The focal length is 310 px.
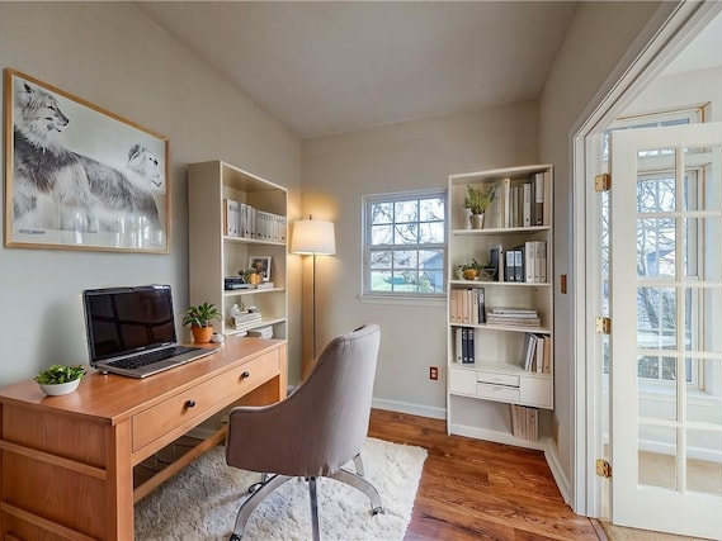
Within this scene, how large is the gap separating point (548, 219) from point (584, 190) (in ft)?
1.47

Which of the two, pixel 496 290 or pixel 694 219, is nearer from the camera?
pixel 694 219

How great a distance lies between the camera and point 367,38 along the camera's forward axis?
1816mm

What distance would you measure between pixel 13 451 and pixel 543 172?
292cm

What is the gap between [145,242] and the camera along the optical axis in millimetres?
1711

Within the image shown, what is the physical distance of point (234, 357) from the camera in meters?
1.54

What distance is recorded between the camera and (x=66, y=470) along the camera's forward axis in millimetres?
1016

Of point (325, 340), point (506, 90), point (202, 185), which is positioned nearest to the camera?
point (202, 185)

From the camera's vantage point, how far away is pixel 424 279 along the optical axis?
2754 millimetres

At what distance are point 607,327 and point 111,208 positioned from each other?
2523 millimetres

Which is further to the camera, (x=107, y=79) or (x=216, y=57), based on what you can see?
(x=216, y=57)

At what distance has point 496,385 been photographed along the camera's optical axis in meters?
2.17

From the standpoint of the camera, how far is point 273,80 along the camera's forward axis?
2.23m

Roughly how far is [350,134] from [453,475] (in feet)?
9.14

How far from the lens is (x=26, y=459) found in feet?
3.55

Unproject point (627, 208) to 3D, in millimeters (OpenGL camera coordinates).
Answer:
(1279, 298, -1496)

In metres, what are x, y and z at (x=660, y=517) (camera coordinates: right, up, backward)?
(1.40, -1.16, -1.46)

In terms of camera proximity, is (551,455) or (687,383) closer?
(687,383)

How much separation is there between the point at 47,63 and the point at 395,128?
7.26ft

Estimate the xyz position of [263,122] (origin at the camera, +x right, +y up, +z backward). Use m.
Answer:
(-0.81, 1.24, -2.62)

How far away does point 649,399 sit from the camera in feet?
5.00

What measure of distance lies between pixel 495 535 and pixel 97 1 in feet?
10.2

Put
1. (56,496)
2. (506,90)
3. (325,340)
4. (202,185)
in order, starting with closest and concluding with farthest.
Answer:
(56,496), (202,185), (506,90), (325,340)
